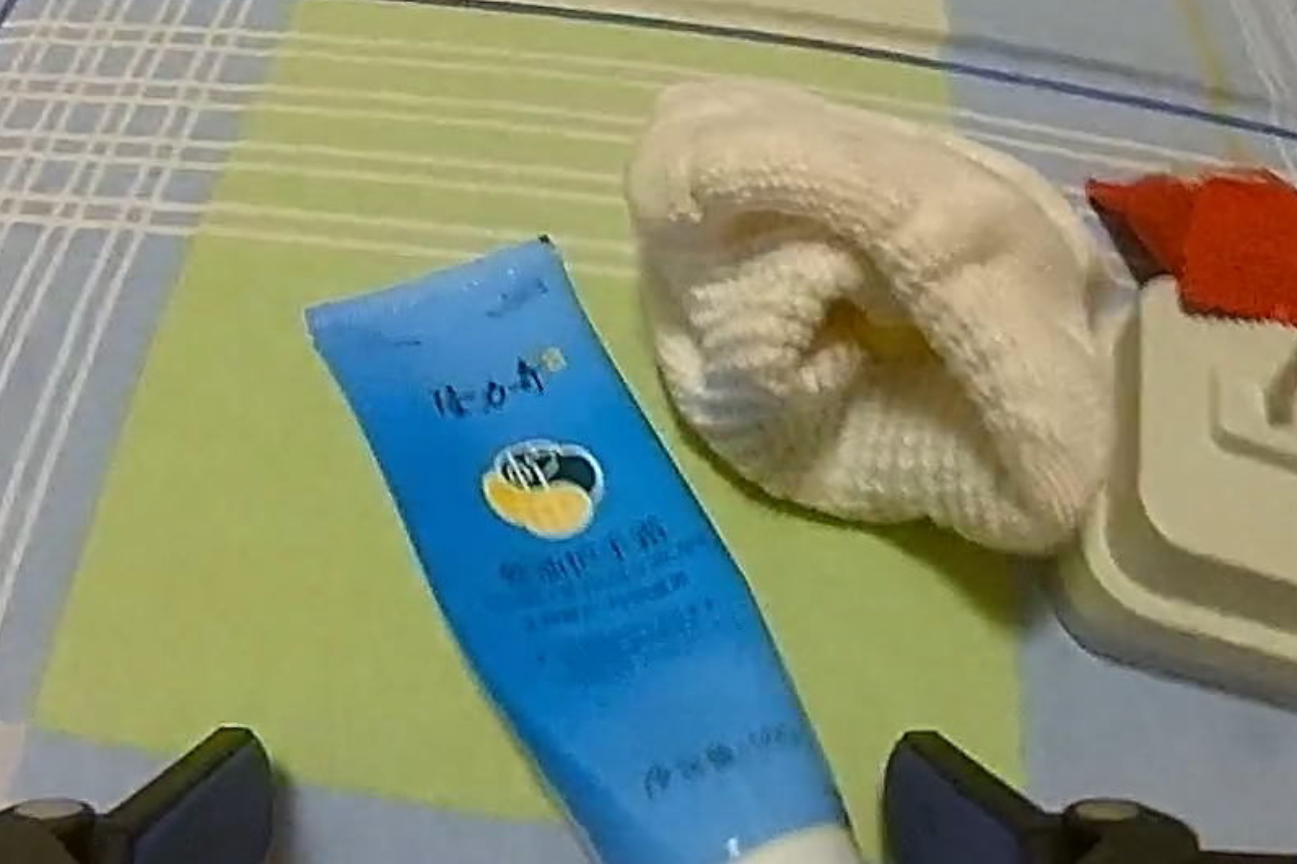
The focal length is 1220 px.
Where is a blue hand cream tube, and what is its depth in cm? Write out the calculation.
Pixel: (601, 612)
Endpoints: (502, 714), (742, 576)
Size in pixels = √((742 − 502)² + (714 − 576)²) = 277 px
True size ≈ 3.9 cm
Distance = focal length × true size ÷ size in pixels = 1220 × 3.9 ÷ 277 = 17.2 cm
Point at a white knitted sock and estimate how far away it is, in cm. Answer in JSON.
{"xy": [873, 296], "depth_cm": 16.2}
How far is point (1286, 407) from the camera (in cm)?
16.8
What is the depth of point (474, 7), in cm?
25.2
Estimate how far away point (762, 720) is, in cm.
15.6
